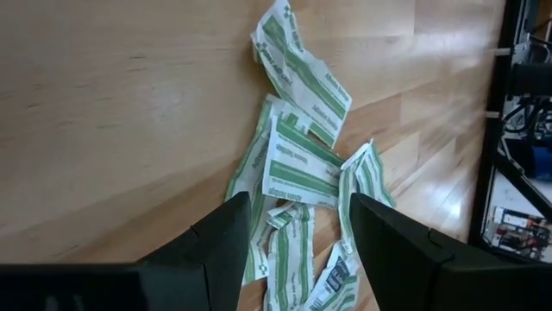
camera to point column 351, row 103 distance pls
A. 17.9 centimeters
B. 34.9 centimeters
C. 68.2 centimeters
A. 17.9 centimeters
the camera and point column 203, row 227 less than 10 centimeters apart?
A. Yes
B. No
A. Yes
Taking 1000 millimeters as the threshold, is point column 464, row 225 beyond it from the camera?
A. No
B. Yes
A. No
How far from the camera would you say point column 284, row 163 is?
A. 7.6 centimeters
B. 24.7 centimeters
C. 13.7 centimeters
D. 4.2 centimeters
C. 13.7 centimeters
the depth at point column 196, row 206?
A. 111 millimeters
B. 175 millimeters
A. 111 millimeters
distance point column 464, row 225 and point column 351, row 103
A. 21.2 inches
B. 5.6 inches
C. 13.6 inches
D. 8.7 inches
A. 21.2 inches
